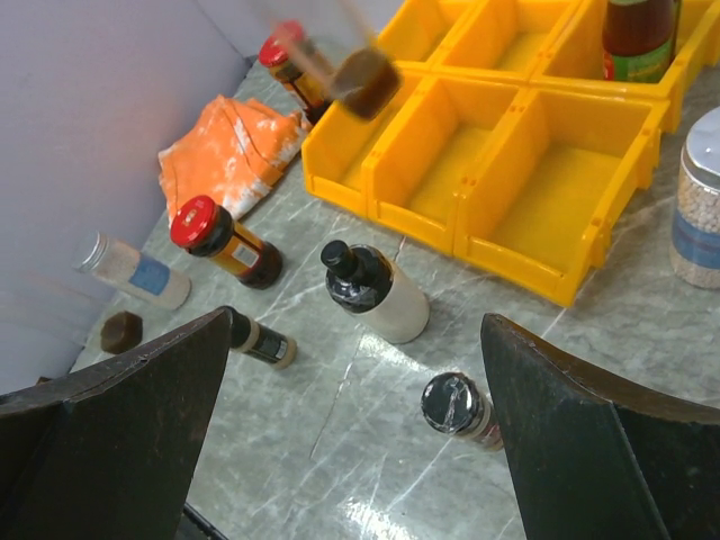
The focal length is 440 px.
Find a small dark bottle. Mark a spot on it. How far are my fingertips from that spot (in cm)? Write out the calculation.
Where the fingertips would meet: at (352, 322), depth ≈ 14.9 cm
Small dark bottle: at (363, 281), depth ≈ 37.2 cm
Forward = object depth - fingertip depth = 37.2 - 14.9 = 22.3 cm
Right of the fingertips ≈ 0.1 cm
Down from the fingertips ≈ -0.7 cm
Straight-line distance = sqrt(forward^2 + right^2 + down^2) = sqrt(22.3^2 + 0.1^2 + (-0.7)^2) = 22.3 cm
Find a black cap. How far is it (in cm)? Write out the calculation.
Pixel: (451, 402)
Edges: (437, 376), (464, 429)
Size in the image = sqrt((464 - 437)^2 + (429 - 376)^2) = 59 px
True size ≈ 3.9 cm
Depth = focal length * true size / size in the image = 440 * 3.9 / 59 = 29.1 cm
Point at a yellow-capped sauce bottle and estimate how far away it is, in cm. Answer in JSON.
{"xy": [638, 30], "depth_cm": 35.5}
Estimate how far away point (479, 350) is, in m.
0.416
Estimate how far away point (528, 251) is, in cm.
43.4
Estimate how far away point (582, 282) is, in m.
0.398
